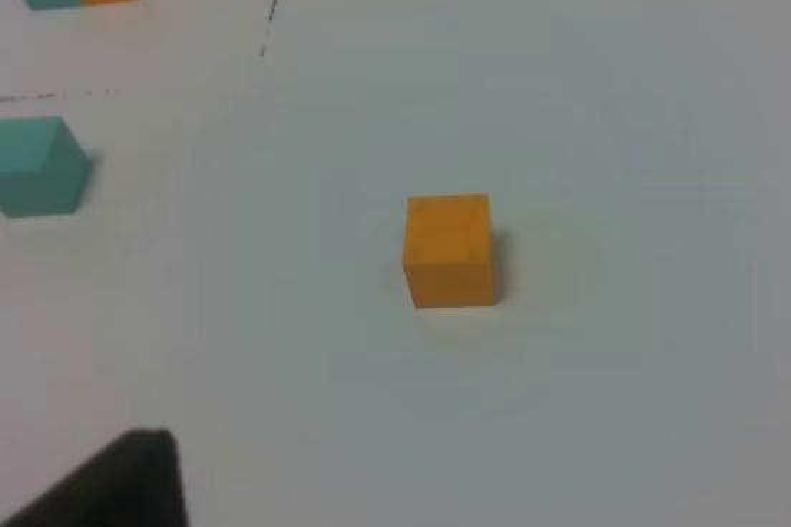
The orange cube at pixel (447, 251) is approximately 4.2 centimeters in width.
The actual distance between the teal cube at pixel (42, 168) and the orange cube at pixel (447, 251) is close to 22.9 centimeters.
